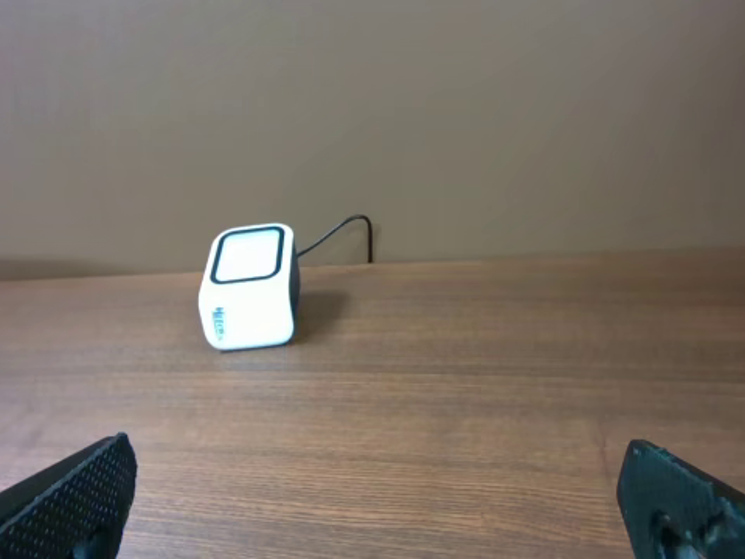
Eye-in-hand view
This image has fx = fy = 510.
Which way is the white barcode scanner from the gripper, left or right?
left
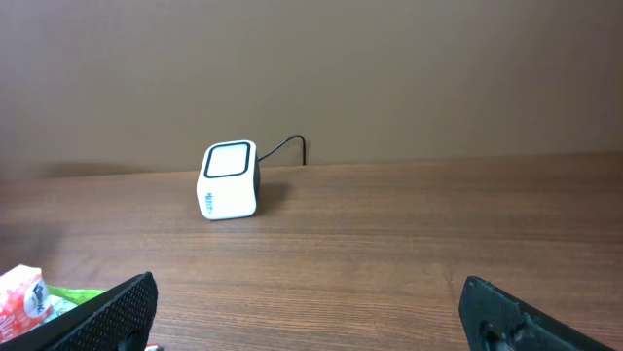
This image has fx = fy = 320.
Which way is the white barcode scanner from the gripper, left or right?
left
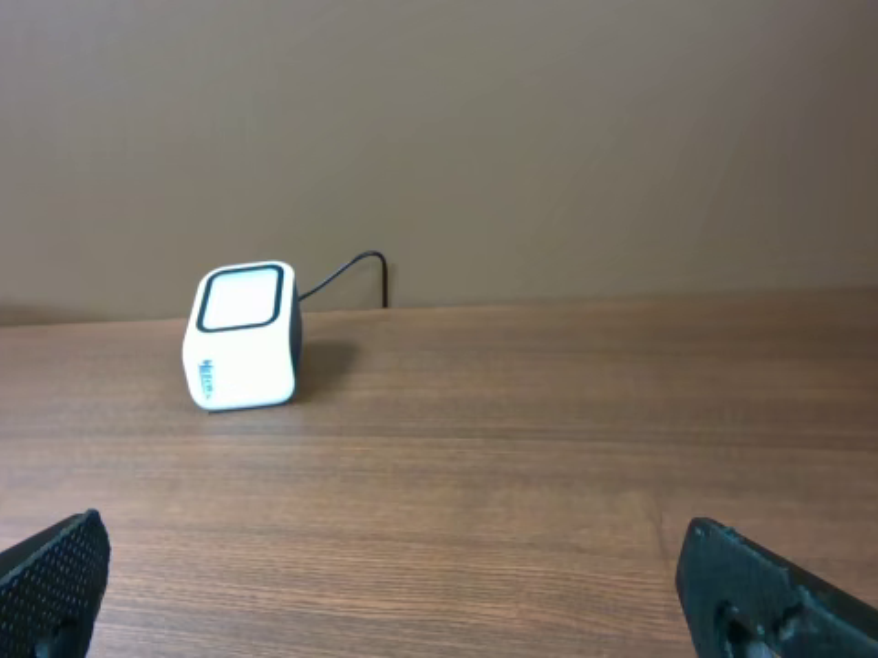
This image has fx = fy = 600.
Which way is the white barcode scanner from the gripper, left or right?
left
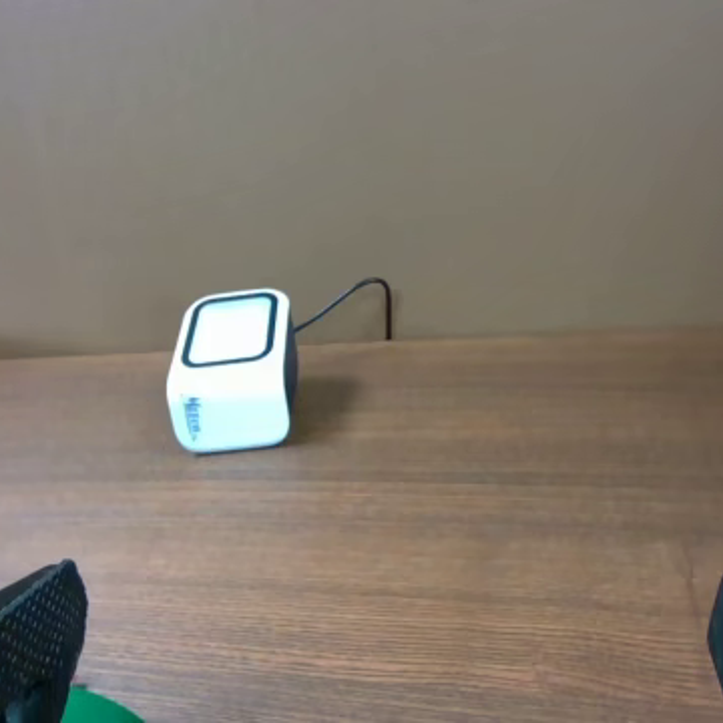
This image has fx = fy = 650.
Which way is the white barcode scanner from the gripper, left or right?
left
